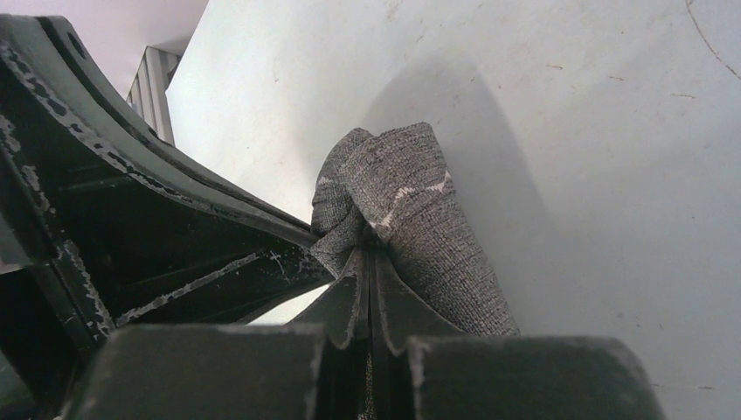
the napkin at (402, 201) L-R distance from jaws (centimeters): 1.0 right
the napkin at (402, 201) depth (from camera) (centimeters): 11.2
